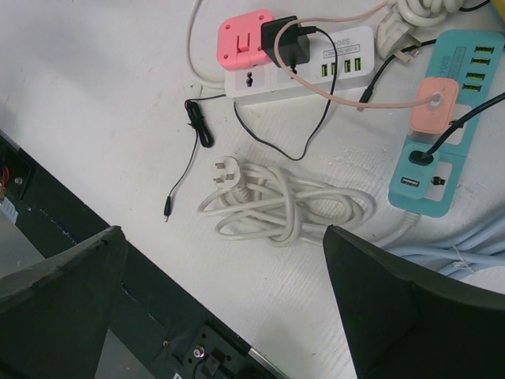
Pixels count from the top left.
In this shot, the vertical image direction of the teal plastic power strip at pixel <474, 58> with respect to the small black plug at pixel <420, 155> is up.
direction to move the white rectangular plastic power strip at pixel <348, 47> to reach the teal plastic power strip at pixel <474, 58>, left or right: right
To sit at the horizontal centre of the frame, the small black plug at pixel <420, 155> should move left.
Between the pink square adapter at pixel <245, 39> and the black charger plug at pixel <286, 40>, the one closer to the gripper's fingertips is the black charger plug.
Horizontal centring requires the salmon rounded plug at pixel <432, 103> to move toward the left.
